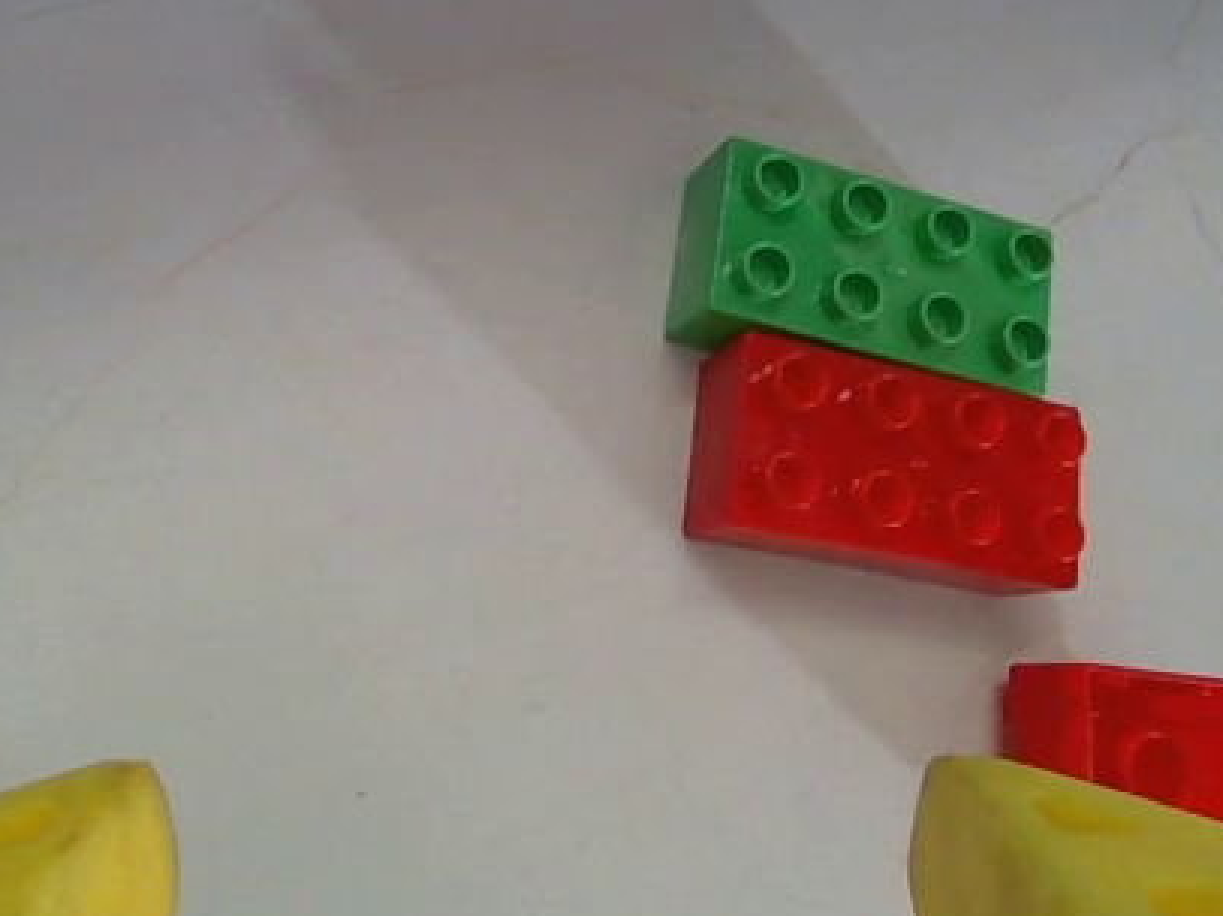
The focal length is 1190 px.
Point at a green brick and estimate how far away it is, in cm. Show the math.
Position in the image: (799, 245)
Opposite edges: (678, 237), (1048, 288)
Size in pixels = sqrt((1048 - 678)^2 + (288 - 237)^2) = 373 px
Physical size ≈ 6.5 cm
Distance from the camera = focal length * physical size / size in pixels = 1190 * 6.5 / 373 = 20.7 cm
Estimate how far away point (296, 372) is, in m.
0.187
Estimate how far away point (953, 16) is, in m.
0.240
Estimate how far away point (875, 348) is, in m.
0.193
